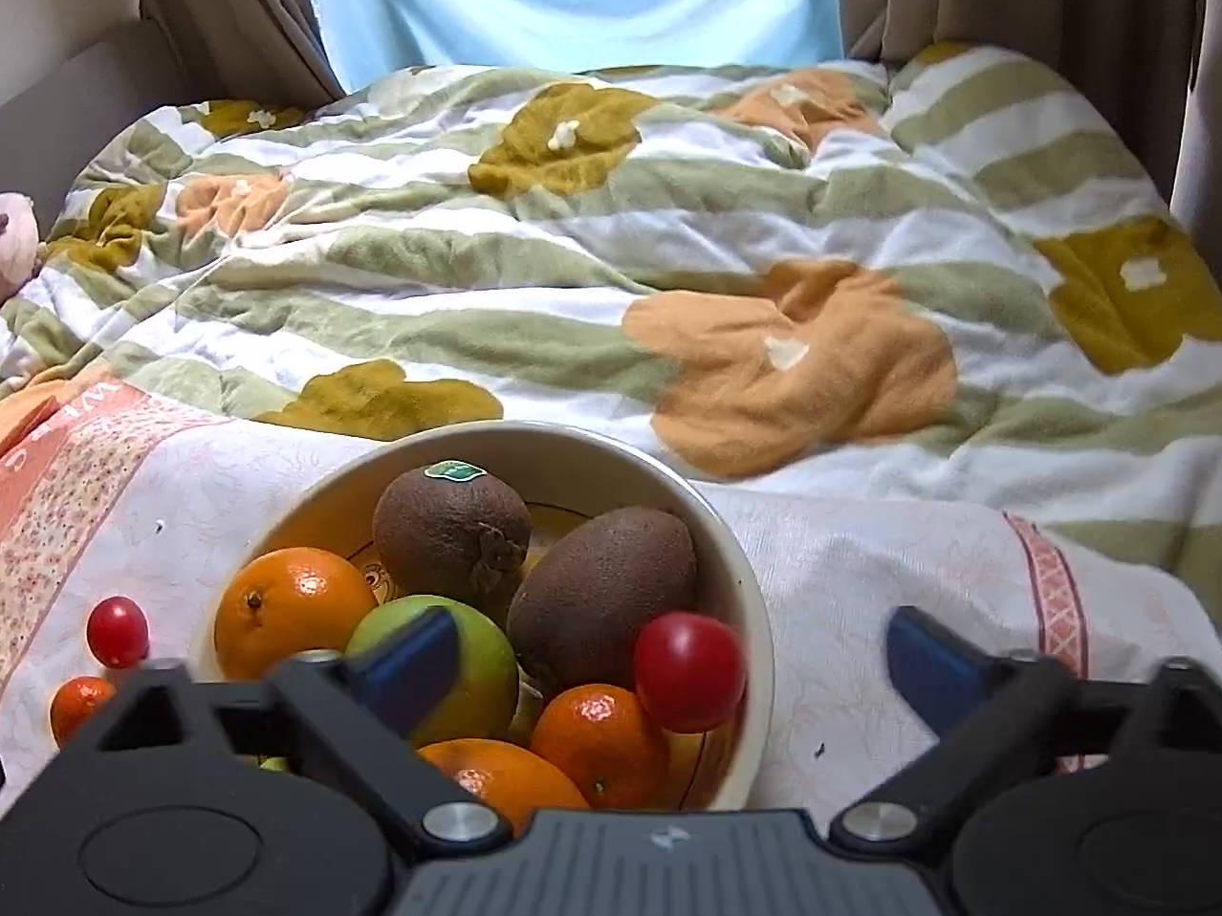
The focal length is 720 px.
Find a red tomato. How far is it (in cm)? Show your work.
Pixel: (691, 667)
Edges: (634, 672), (745, 672)
Apparent size = 745 - 634 = 111 px
Real size: about 2.9 cm
Depth = focal length * real size / apparent size = 720 * 2.9 / 111 = 18.8 cm
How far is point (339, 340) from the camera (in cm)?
71.7
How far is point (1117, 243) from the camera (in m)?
0.61
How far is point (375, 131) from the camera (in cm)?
109.9
